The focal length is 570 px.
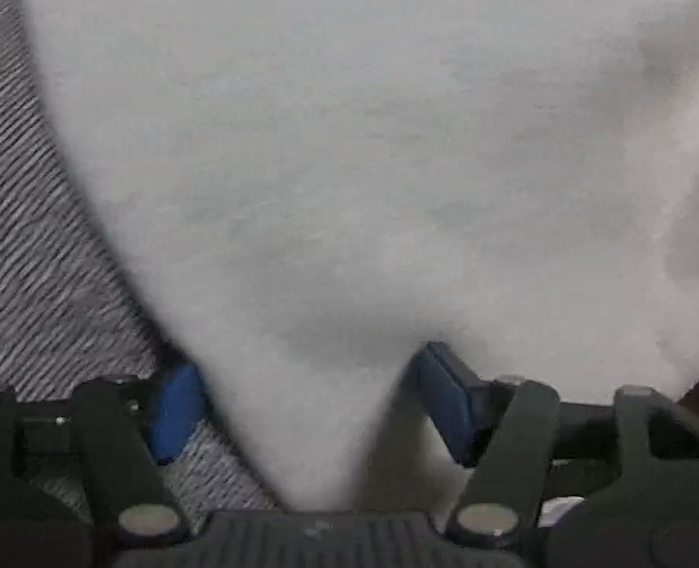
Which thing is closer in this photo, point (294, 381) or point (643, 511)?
point (643, 511)

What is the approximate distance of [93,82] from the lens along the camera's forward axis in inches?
5.53

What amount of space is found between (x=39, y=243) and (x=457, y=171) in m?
0.123

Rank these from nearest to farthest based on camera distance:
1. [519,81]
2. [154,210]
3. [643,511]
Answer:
[643,511], [154,210], [519,81]

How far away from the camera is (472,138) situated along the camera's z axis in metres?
0.161

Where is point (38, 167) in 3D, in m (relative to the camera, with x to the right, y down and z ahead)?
(-0.095, -0.034, 0.156)

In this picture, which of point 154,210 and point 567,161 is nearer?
point 154,210

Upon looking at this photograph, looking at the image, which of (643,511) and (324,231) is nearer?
(643,511)

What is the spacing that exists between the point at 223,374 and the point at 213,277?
0.024 metres

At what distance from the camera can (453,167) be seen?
15.8 centimetres

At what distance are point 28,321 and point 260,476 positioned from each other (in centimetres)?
7.8

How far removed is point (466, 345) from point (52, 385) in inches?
4.50

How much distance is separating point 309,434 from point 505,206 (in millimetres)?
83

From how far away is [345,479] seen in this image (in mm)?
142

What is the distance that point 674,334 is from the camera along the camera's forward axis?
0.172m

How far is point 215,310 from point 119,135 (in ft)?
0.173

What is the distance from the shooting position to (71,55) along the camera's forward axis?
140mm

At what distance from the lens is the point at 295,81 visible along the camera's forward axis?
0.491 ft

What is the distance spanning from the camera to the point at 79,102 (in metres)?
0.140

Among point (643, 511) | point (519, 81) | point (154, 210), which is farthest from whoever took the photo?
point (519, 81)

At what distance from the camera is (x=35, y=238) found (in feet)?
0.500

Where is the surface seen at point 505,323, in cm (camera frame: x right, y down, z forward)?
(4.3, 1.1, 15.5)

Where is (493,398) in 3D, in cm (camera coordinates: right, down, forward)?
(2.8, 2.3, 10.9)
